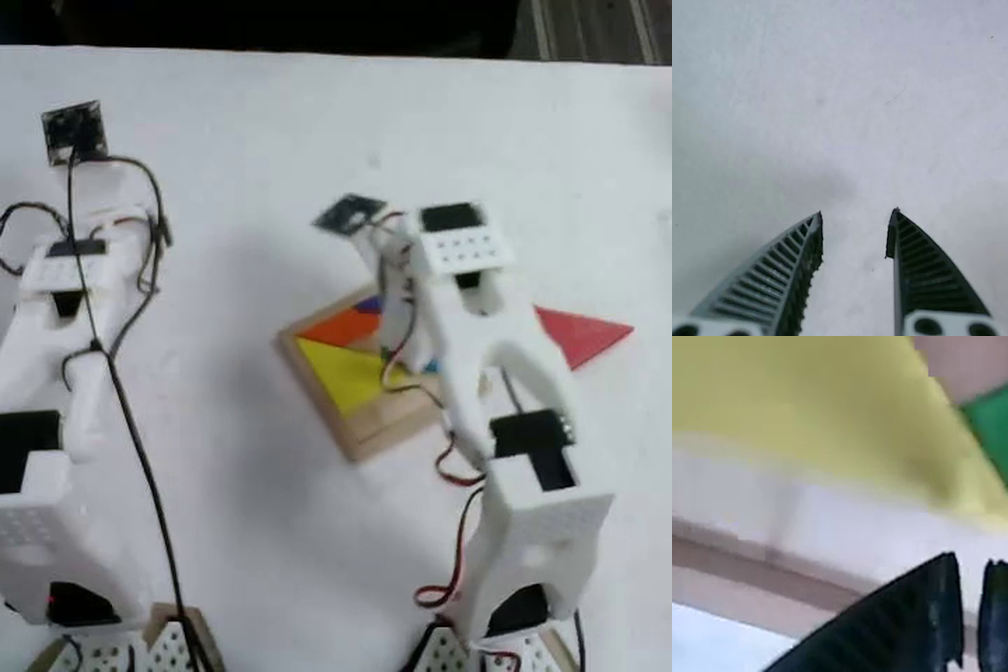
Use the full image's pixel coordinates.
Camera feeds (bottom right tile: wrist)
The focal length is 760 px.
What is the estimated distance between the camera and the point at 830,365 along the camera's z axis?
0.446 feet

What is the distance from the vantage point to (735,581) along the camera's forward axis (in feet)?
0.55

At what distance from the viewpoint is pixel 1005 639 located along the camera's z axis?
11.8cm

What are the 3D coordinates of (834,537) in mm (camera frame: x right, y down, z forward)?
(-1, 7, 156)

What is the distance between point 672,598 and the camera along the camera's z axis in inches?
6.89

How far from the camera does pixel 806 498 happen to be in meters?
0.15

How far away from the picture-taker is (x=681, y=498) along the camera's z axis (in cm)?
16.1

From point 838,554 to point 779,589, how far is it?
1.7 centimetres

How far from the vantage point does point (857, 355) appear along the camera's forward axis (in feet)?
0.44

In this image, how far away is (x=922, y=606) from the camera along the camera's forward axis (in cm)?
11.9

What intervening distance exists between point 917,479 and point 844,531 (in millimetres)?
20

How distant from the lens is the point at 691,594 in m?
0.17

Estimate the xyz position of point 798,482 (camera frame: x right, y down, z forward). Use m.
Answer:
(-0.008, -0.004, 0.152)

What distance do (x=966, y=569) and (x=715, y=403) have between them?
0.06 m

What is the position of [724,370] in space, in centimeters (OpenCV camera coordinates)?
(-2.0, -2.4, 14.3)
